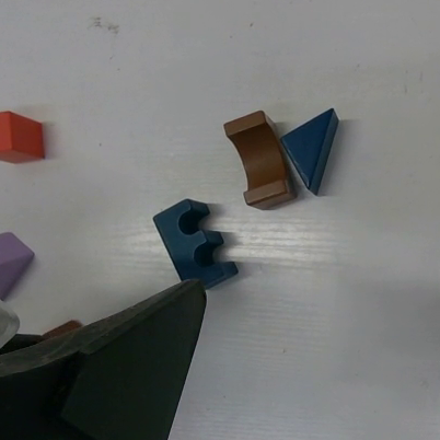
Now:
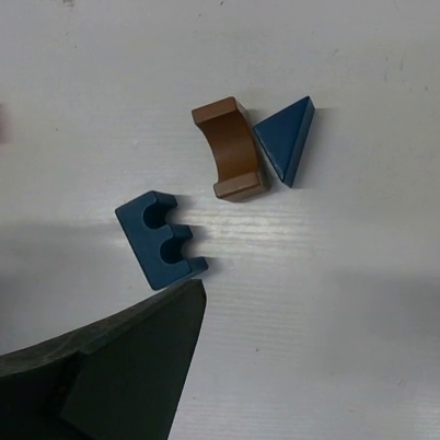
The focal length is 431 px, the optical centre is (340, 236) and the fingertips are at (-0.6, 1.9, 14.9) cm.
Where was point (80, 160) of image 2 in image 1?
[121, 172]
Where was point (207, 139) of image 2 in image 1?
[237, 150]
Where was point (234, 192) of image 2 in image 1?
[263, 199]
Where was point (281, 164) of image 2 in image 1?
[307, 173]
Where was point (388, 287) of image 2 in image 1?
[408, 291]
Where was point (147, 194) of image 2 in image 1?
[182, 202]
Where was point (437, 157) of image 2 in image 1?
out of view
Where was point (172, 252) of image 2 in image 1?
[205, 256]
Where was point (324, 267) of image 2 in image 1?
[347, 272]
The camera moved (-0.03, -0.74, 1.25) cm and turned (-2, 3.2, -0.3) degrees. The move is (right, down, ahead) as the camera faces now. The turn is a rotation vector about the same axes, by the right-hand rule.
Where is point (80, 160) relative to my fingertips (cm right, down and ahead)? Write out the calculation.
In image 1: (121, 172)
Lens distortion: small
With the camera's turn undone = (121, 172) rotated by (2, -3.2, 0.3) degrees = (89, 153)
Parallax in x = 89 - 80 = 9 px, too small to triangulate
Depth by eye: about 30.4 cm
Right of the camera: about -18.6 cm
Down from the camera: about -5.4 cm
Offset = (right, down, depth) - fingertips = (-18.6, -5.4, 30.4) - (-0.6, 1.9, 14.9) = (-18.0, -7.3, 15.5) cm
Between the fingers? no
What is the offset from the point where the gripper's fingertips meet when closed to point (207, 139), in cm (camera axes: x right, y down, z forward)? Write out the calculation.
In image 1: (237, 150)
Lens distortion: small
With the camera's turn undone = (237, 150) rotated by (2, -3.2, 0.3) degrees = (211, 132)
Parallax in y = 132 - 139 = -7 px, too small to triangulate
Depth by eye: about 28.4 cm
Right of the camera = (x - centre x) * depth / focal length = (207 - 340) * 28.4 / 431 = -8.8 cm
Down from the camera = (y - centre y) * depth / focal length = (139 - 236) * 28.4 / 431 = -6.4 cm
Offset = (right, down, depth) - fingertips = (-8.8, -6.4, 28.4) - (-0.6, 1.9, 14.9) = (-8.2, -8.3, 13.5) cm
Between the fingers? no
